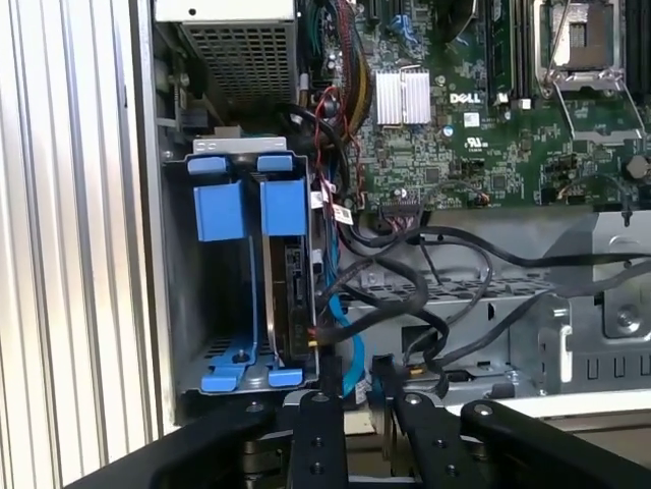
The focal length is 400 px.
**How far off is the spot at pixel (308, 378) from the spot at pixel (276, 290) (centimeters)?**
4.5 centimeters

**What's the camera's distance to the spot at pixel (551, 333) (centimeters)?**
21.2 centimeters

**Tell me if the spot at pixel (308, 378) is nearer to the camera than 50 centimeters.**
yes

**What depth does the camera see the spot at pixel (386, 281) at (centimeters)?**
34.8 centimeters

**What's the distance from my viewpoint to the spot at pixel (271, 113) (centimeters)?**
31.6 centimeters

